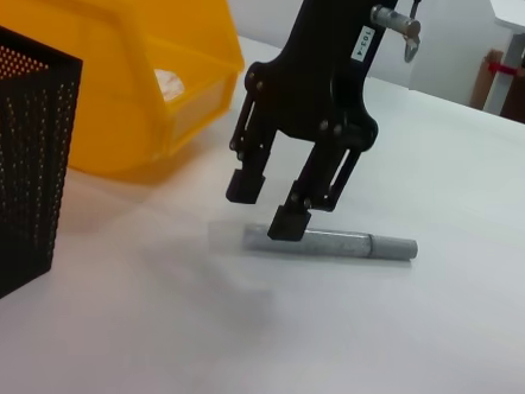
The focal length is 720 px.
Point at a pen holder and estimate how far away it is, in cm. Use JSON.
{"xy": [14, 103], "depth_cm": 28.3}
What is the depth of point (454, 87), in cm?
289.8
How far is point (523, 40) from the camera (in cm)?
212.6
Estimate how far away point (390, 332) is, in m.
0.375
